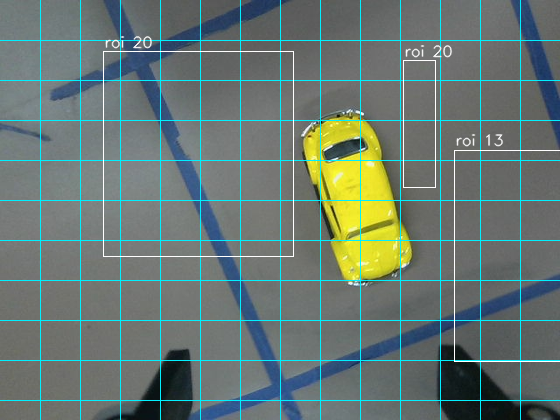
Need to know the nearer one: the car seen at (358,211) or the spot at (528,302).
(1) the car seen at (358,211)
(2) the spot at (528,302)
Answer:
1
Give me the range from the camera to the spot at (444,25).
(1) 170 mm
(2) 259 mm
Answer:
2
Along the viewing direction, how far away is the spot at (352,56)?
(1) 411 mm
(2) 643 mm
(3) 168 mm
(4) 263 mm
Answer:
4
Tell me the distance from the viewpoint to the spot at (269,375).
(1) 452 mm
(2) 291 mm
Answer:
2
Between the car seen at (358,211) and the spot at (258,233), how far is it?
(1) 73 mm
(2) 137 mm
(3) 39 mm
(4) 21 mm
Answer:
1
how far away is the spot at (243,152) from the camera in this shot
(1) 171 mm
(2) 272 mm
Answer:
2
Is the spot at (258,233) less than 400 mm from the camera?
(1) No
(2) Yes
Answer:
2
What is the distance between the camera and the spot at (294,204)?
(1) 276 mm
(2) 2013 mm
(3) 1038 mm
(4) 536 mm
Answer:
1
